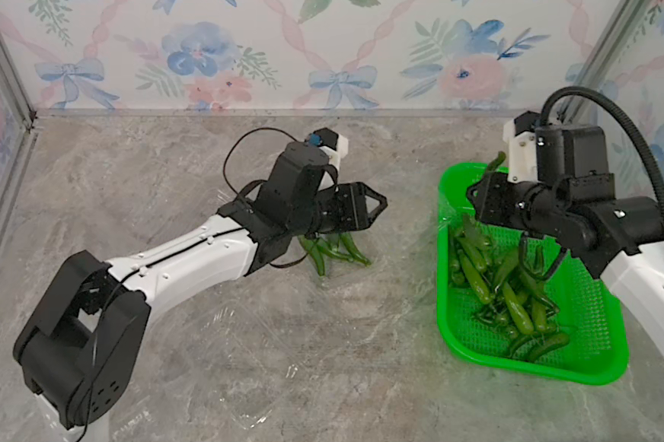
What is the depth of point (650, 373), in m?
0.888
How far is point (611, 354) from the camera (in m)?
0.819
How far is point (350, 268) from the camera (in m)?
0.997
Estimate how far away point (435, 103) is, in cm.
125.5
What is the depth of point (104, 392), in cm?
46.9
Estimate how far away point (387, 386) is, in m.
0.874
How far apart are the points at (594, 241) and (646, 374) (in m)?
0.514
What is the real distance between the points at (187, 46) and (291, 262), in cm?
65.1
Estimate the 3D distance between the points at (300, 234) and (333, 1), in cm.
50.5
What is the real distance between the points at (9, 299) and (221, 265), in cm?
56.5
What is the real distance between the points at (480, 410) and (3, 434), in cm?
70.4
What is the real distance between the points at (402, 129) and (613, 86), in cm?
41.6
